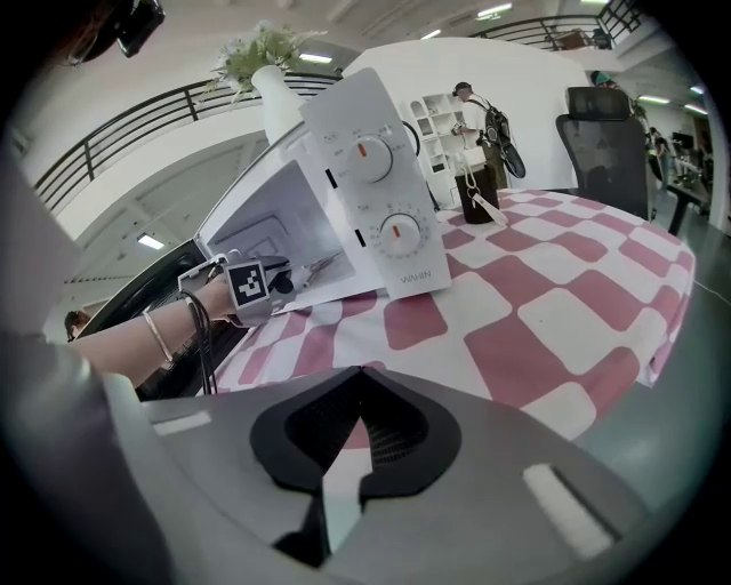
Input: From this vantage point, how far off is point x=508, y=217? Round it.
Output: Depth: 11 in.
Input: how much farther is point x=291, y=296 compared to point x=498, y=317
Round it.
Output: 5 in farther.
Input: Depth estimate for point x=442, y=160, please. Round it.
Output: About 69 in.
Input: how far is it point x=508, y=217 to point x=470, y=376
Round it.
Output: Best guess: 13 in.
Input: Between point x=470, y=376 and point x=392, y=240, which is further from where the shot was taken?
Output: That's point x=392, y=240.
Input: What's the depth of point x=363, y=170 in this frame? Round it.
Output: About 5 in.
